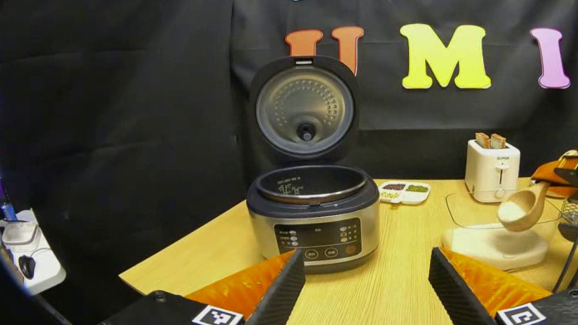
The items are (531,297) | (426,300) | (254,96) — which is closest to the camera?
(531,297)

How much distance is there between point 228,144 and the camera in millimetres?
1142

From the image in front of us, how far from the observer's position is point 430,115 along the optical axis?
0.869 meters

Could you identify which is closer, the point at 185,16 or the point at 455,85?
the point at 455,85

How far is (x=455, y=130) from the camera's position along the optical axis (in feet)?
2.753

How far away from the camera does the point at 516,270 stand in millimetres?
282

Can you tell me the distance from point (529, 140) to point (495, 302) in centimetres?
106.4

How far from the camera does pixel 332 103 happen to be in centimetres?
51.9

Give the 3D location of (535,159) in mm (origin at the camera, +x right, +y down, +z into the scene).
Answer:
(952, 12, 712)

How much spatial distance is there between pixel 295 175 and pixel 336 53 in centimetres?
67.4

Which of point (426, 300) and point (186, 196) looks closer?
point (426, 300)

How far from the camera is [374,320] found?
0.946 feet

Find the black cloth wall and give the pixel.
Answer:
(118,86)

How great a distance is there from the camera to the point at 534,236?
300 millimetres

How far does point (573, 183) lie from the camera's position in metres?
0.190

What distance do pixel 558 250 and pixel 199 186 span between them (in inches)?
45.76

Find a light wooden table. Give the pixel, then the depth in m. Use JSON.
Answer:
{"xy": [376, 311], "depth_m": 0.306}

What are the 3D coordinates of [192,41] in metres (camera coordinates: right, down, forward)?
(-0.449, -0.539, 0.959)

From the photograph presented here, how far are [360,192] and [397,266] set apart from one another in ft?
0.544
